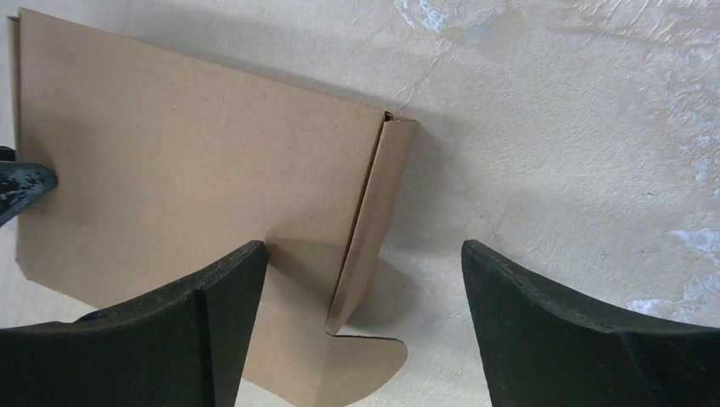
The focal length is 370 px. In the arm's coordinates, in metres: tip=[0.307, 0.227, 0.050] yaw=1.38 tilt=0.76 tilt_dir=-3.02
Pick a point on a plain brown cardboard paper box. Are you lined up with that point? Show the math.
Plain brown cardboard paper box: pixel (208, 158)
Where the gripper would land if lowered straight down: (362, 247)
Error right in the image ≈ -0.062 m
Error up in the image ≈ 0.036 m
Image right, in the arm's axes = (cos(yaw), sin(yaw)) = (cos(1.38), sin(1.38)) = (0.190, 0.982)
Image up, in the arm's axes = (-sin(yaw), cos(yaw)) = (-0.982, 0.190)
Move = error right × image right + error up × image up = -0.062 × (0.190, 0.982) + 0.036 × (-0.982, 0.190) = (-0.047, -0.054) m
New position = tip + move = (0.307, 0.227) + (-0.047, -0.054) = (0.260, 0.173) m
Distance to move = √((-0.047)² + (-0.054)²) = 0.072 m
Lined up (within 0.02 m)? 0.072 ≥ 0.02, so no
